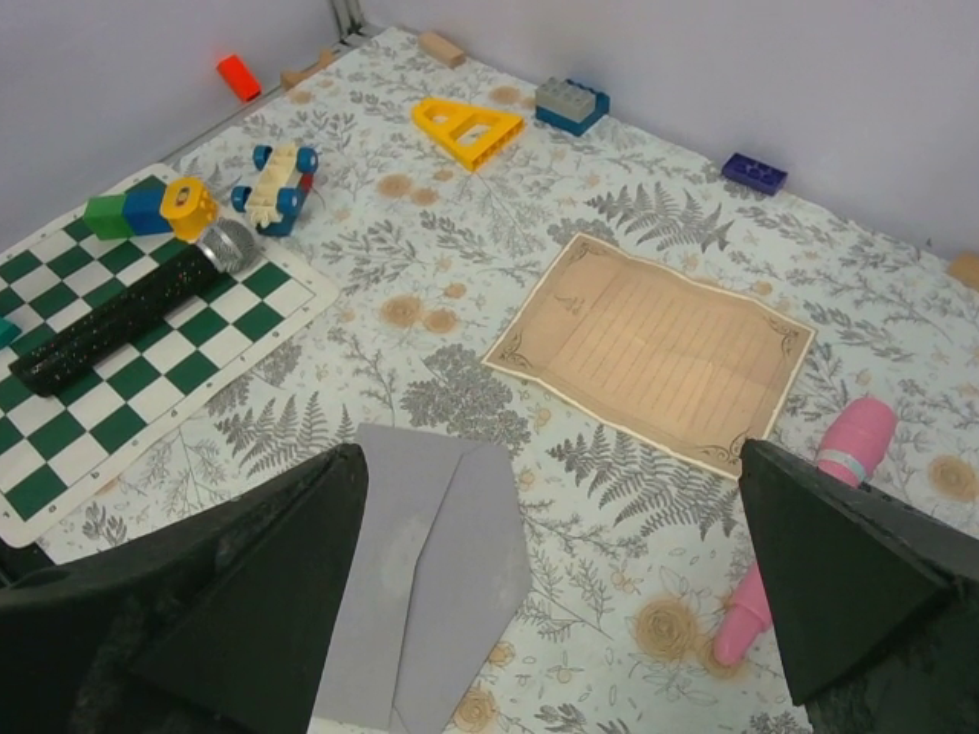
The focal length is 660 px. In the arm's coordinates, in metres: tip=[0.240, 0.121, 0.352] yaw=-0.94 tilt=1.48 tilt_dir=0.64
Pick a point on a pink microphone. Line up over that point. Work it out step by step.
Pink microphone: pixel (857, 436)
Going straight down, the gripper lands at: (575, 700)
Gap right in the picture ~ 0.215 m
Gap up in the picture ~ 0.174 m
Picture right, in the arm's axes = (cos(yaw), sin(yaw)) = (cos(-0.94), sin(-0.94)) = (0.590, -0.808)
Picture up, in the arm's axes = (-sin(yaw), cos(yaw)) = (0.808, 0.590)
Move = gap right * picture right + gap up * picture up = 0.215 * (0.590, -0.808) + 0.174 * (0.808, 0.590) = (0.267, -0.071) m
Target = tip + move = (0.240, 0.121) + (0.267, -0.071) = (0.507, 0.050) m
Distance to move = sqrt(0.267**2 + (-0.071)**2) = 0.276 m
Already lined up (within 0.02 m)? 0.276 >= 0.02, so no
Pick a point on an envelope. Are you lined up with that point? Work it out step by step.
Envelope: pixel (438, 580)
Going straight down, the gripper lands at: (575, 700)
Gap right in the picture ~ -0.100 m
Gap up in the picture ~ 0.080 m
Picture right, in the arm's axes = (cos(yaw), sin(yaw)) = (cos(-0.94), sin(-0.94)) = (0.590, -0.808)
Picture up, in the arm's axes = (-sin(yaw), cos(yaw)) = (0.808, 0.590)
Move = gap right * picture right + gap up * picture up = -0.100 * (0.590, -0.808) + 0.080 * (0.808, 0.590) = (0.006, 0.128) m
Target = tip + move = (0.240, 0.121) + (0.006, 0.128) = (0.246, 0.249) m
Distance to move = sqrt(0.006**2 + 0.128**2) = 0.128 m
Lined up (within 0.02 m)? 0.128 >= 0.02, so no
